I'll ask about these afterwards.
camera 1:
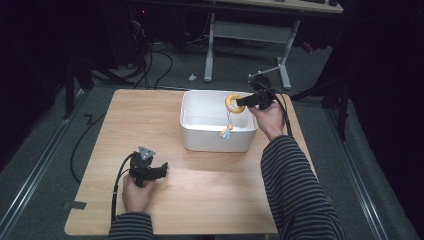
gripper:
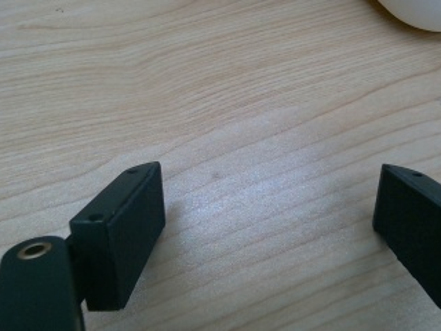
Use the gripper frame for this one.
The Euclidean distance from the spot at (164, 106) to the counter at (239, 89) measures 3.5 cm.
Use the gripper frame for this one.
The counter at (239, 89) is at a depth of 13.8 cm.
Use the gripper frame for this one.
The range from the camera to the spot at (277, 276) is 10.2 cm.
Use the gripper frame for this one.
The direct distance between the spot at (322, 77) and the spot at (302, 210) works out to 6.7 cm.
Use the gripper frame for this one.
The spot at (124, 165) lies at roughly 12.4 cm from the camera.
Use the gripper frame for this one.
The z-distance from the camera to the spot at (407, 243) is 7.5 cm.
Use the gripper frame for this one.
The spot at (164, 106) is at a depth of 13.6 cm.
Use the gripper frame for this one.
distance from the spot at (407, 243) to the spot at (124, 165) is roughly 10.2 cm
